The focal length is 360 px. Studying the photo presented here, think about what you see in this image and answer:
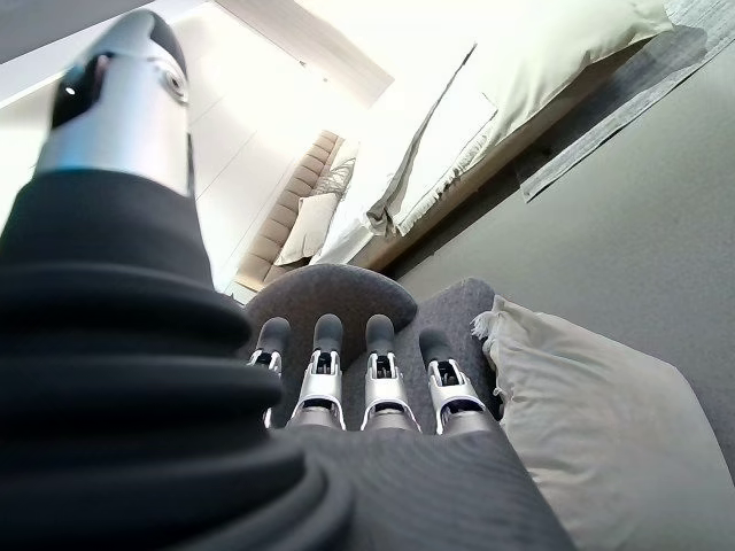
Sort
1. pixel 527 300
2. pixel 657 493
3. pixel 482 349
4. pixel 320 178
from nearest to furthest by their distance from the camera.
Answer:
pixel 657 493
pixel 482 349
pixel 527 300
pixel 320 178

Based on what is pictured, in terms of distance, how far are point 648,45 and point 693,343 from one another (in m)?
1.10

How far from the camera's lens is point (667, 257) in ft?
2.83

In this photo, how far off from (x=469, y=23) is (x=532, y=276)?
1.17m

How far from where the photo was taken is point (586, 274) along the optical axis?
1.04 metres

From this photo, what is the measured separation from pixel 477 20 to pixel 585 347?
1.50 metres

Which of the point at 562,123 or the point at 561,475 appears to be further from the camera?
the point at 562,123

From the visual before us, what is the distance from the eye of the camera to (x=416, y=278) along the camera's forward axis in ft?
6.52

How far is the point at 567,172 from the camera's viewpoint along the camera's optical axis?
51.48 inches

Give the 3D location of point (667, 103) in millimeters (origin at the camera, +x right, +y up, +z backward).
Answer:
(977, 442, -1071)

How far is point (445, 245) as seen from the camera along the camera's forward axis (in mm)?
1861

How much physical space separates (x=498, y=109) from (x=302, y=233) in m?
1.75

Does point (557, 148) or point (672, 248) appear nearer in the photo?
point (672, 248)

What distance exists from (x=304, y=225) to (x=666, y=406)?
2488 mm

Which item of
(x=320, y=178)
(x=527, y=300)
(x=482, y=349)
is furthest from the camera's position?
(x=320, y=178)

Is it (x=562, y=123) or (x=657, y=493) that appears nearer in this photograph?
(x=657, y=493)

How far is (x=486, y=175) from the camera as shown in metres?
1.52

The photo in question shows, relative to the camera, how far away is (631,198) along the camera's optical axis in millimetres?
1030

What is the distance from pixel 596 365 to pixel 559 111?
103.9cm

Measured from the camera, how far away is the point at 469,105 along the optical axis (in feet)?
4.75

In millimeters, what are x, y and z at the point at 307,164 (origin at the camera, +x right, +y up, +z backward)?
(-305, 819, -3299)

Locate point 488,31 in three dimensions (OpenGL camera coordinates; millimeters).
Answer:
(587, 870, -1423)

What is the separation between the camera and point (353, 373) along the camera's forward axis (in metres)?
1.03
